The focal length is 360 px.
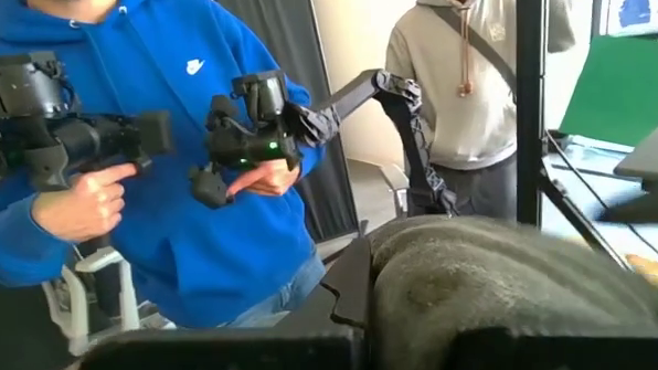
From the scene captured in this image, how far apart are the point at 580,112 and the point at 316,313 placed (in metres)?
3.89

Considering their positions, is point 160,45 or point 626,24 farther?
point 626,24

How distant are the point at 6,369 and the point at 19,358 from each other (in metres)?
0.07

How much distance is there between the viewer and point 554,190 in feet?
1.99

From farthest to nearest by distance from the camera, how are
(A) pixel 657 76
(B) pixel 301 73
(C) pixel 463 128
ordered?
(A) pixel 657 76 > (B) pixel 301 73 > (C) pixel 463 128

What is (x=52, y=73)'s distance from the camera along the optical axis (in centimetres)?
44.7

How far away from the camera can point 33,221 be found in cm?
48.2

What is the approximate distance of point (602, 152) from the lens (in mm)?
3018

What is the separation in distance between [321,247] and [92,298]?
145.3 centimetres

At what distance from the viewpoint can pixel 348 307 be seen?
63 mm

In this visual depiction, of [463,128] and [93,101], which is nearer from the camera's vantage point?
[93,101]

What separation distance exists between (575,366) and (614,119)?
147.23 inches

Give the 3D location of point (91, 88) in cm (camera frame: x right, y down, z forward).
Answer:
(-40.8, -16.5, 62.4)

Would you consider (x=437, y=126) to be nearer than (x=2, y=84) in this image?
No

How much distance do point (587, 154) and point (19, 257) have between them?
3.83 metres

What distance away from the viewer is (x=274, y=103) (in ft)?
1.78

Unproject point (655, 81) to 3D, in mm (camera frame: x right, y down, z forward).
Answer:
(2440, -777, 2563)

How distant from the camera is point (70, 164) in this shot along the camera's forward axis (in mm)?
446

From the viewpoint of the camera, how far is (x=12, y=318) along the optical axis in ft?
5.50

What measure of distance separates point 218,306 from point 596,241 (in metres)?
0.74

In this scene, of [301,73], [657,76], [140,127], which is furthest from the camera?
[657,76]

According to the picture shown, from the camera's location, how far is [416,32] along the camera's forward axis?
3.807 ft

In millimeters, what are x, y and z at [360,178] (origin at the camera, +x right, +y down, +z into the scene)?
(321, -66, 3598)
